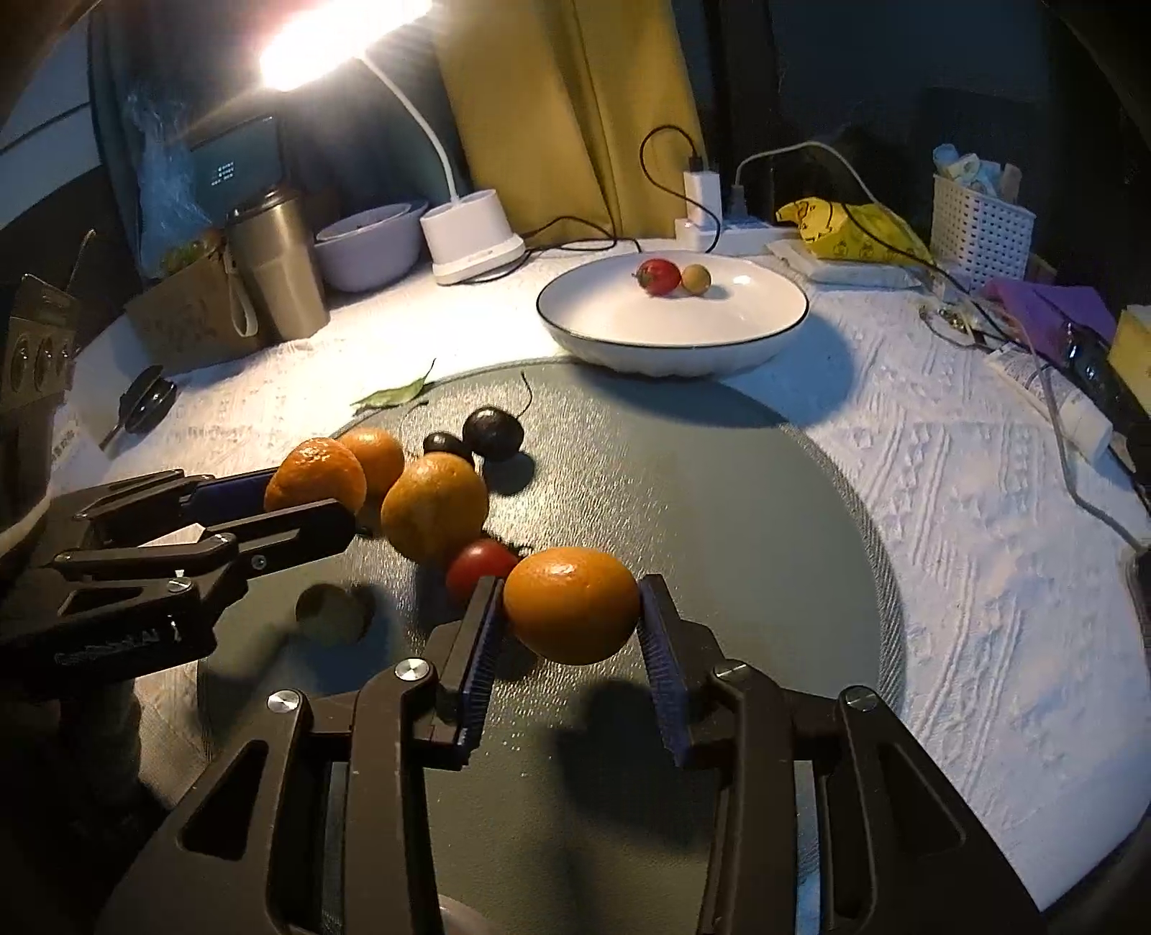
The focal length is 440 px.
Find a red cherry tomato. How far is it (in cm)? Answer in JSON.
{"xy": [481, 559], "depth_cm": 14.3}
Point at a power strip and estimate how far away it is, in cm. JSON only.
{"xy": [741, 238], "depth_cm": 37.6}
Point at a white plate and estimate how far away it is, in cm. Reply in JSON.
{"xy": [597, 313], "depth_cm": 30.4}
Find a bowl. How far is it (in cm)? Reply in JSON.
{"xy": [365, 251], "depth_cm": 40.0}
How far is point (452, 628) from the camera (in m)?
0.093
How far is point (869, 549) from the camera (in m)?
0.145
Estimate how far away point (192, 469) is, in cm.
26.0
